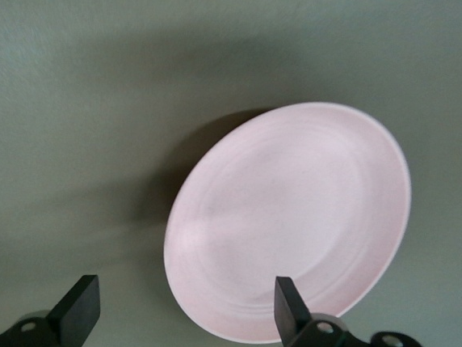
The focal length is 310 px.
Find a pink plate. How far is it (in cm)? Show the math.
Position in the image: (287, 219)
Edge pixels: (166, 271), (408, 170)
Span in the image = √((408 − 166)² + (271 − 170)²) = 262 px
Physical span ≈ 19.5 cm
Depth = focal length × physical span / span in the image = 310 × 19.5 / 262 = 23.1 cm
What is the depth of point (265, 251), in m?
0.26
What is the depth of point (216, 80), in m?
0.21
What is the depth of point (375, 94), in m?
0.24
